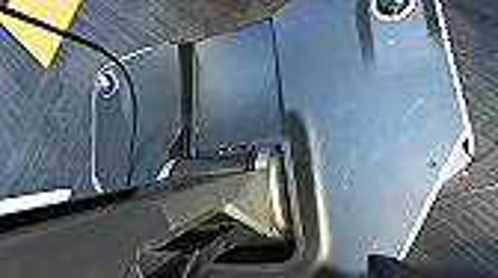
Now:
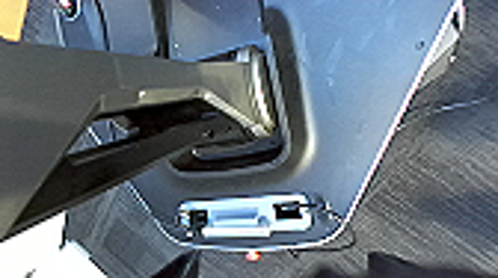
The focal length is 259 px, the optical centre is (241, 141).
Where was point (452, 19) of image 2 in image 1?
[463, 143]
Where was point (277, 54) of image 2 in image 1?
[294, 157]
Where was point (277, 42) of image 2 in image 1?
[294, 145]
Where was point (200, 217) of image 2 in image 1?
out of view
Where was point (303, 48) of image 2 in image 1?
[319, 151]
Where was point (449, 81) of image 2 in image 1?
[462, 183]
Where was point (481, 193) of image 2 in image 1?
out of view
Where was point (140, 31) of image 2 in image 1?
[168, 114]
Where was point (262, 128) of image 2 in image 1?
[277, 233]
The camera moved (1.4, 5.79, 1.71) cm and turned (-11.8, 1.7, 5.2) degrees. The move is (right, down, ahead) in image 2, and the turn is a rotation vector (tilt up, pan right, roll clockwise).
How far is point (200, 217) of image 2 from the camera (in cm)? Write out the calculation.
Match in image 1: out of view, so can't triangulate
Estimated depth ≈ 45.6 cm
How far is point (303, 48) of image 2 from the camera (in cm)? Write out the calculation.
Match in image 1: (319, 151)
Lens distortion: small
Without the rotation = (319, 151) rotated by (11.8, -1.7, -5.2) degrees = (310, 91)
Shift in y = 91 − 48 = 43 px
Pixels from centre = 91 − 141 = -50 px
Depth = (focal length × move down − pixels from centre × move ahead) ÷ shift = (259 × 5.79 − (-50) × 1.71) ÷ 43 = (1499.61 − (-85.5)) ÷ 43 = 1585.11 ÷ 43 = 36.9 cm
